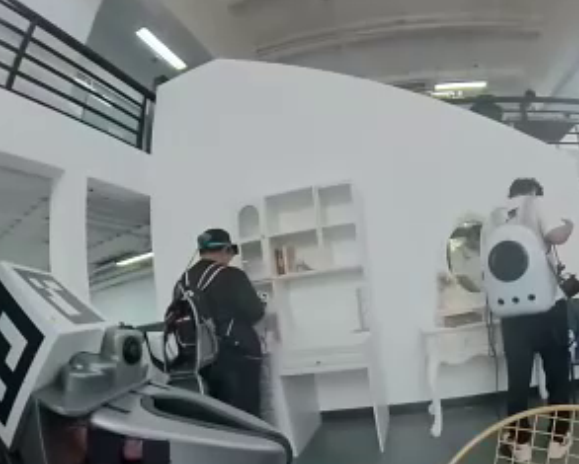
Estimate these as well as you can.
Q1. Quick one: depth of the spot at (329,285)?
Options: 2.35m | 1.59m
A1. 2.35m

Q2. Find the real distance, not the image one, between the spot at (356,91) and the spot at (532,151).
Options: 1.05m | 1.49m | 2.11m | 0.74m
A2. 1.49m

Q3. Along the viewing direction, how far away is the spot at (356,91)?
Options: 2.51m | 3.82m
A3. 2.51m

Q4. Depth to the spot at (568,168), please.
Options: 1.76m | 2.73m
A4. 1.76m

